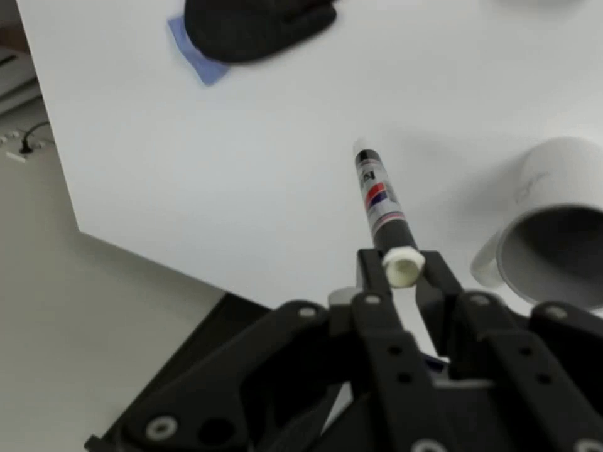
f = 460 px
<question>Has the black glove @ (253, 31) got more than 30 cm of space between it and the camera? Reply YES or NO.</question>
<answer>YES.</answer>
<question>what is distance of the mug @ (573, 166) to the camera
(in cm) Roughly is fine.</question>
<answer>I'd say 31 cm.</answer>
<question>Checking: how far is pixel (446, 352) from my camera right now, in cm? Roughly is fine.</question>
<answer>Approximately 14 cm.</answer>
<question>Which of pixel (321, 103) or pixel (96, 186) is the shorter distance from the camera?</question>
<answer>Should be pixel (321, 103).</answer>
